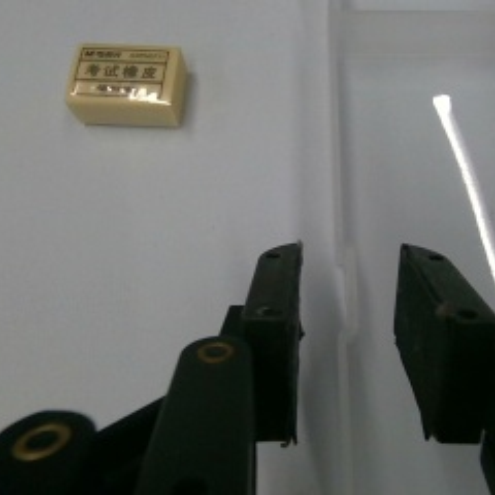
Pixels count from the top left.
Next: overall length of the small cream eraser. A rough figure will do.
3cm
From the camera, how far is the small cream eraser? A rough figure will do.
14cm
The small cream eraser less wide than 1cm? Answer yes or no.
No
